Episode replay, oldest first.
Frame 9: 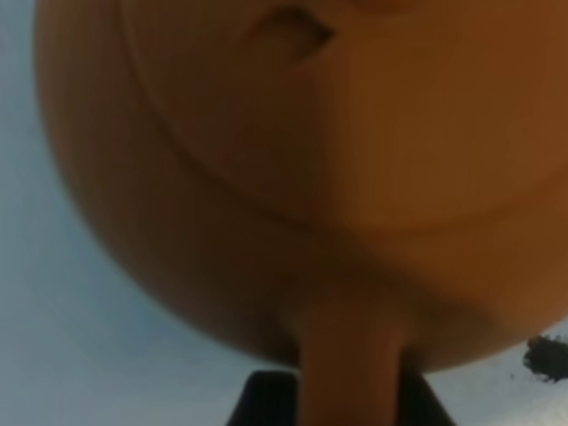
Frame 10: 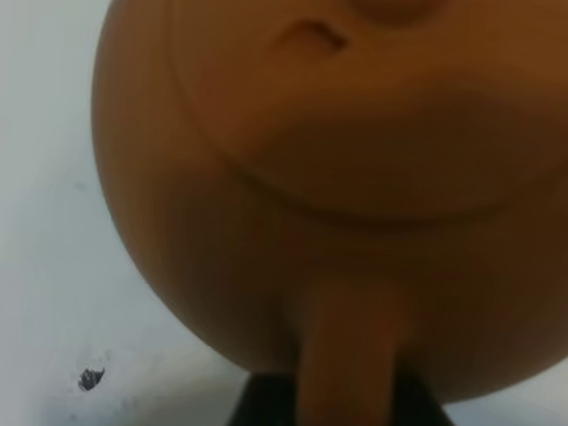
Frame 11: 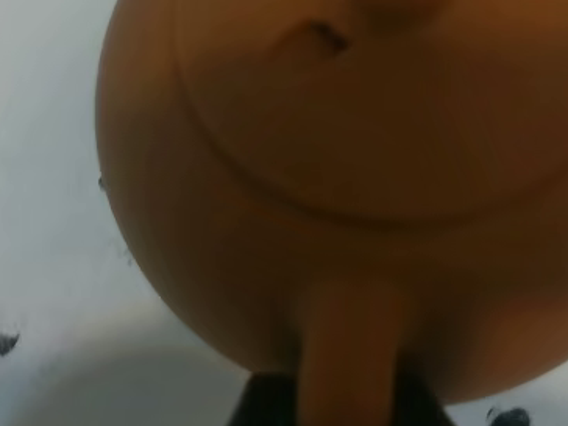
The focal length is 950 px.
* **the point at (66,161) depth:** 30.6 centimeters.
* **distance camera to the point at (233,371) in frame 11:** 27.2 centimeters.
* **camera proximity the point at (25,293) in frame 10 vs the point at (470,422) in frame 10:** The point at (470,422) in frame 10.
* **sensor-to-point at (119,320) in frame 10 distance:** 30.8 centimeters.
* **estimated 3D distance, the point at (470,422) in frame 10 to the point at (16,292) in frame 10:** 15.9 centimeters.
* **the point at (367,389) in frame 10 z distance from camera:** 9.4 centimeters.
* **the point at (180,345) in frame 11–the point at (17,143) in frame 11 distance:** 9.0 centimeters.
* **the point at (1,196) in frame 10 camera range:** 34.1 centimeters.
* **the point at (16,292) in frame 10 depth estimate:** 32.7 centimeters.
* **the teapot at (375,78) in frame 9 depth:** 10.7 centimeters.
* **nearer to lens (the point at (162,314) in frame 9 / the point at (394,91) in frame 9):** The point at (394,91) in frame 9.
